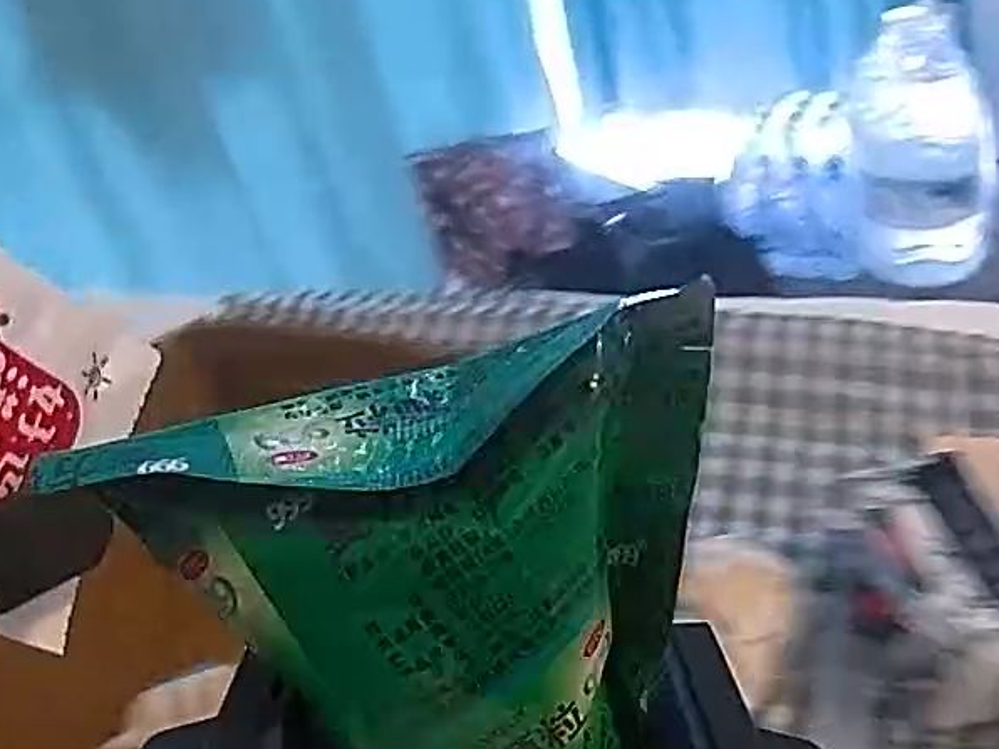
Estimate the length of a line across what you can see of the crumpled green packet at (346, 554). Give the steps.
True size: about 5.1 cm
Endpoints: (137, 537), (675, 582)
Size in the image = sqrt((675 - 137)^2 + (582 - 537)^2) = 540 px
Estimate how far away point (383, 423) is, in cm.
8.9
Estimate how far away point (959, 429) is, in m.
0.487
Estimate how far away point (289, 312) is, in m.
0.702
